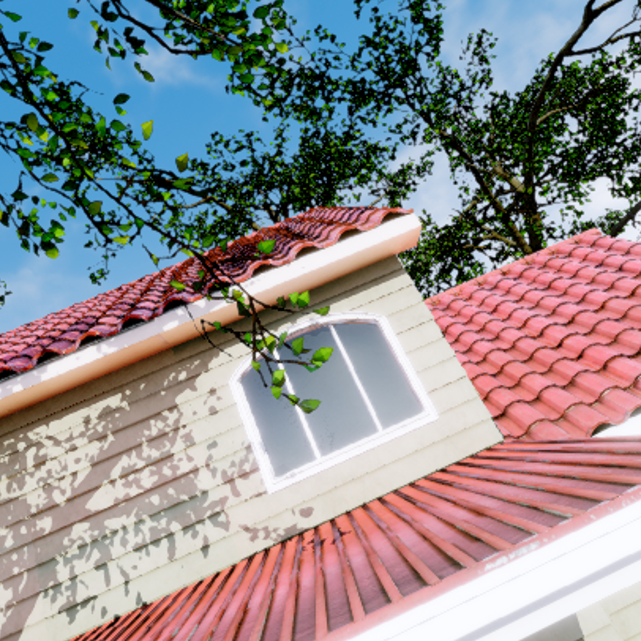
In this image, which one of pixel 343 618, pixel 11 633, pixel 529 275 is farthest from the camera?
pixel 529 275

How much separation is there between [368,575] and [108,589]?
11.7 ft

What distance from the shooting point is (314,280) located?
610 centimetres

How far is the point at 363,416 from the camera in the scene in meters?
5.76

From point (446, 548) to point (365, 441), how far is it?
2.91m

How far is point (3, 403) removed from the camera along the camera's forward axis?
5.54 meters

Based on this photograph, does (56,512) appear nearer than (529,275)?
Yes

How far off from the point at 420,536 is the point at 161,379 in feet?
12.2

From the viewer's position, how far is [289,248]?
6.27 meters

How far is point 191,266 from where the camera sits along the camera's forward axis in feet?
28.1

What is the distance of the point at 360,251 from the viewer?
5936mm

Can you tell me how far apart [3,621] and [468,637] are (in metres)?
5.02

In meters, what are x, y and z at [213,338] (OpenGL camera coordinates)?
(-1.31, -0.20, -6.09)

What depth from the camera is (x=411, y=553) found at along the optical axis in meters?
2.87

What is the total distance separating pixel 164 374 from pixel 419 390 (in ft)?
9.68

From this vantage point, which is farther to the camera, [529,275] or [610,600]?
[529,275]

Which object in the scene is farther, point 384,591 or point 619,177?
point 619,177

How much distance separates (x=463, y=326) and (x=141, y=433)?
18.9ft

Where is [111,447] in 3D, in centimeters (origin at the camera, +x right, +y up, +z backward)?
(-238, -142, -567)

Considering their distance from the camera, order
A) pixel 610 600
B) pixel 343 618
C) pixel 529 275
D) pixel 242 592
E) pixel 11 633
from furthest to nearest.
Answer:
1. pixel 529 275
2. pixel 610 600
3. pixel 11 633
4. pixel 242 592
5. pixel 343 618

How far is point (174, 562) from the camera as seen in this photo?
17.2 feet

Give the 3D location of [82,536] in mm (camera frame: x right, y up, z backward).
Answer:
(-2526, -2258, -5353)

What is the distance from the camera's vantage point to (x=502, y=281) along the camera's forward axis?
10.1 m
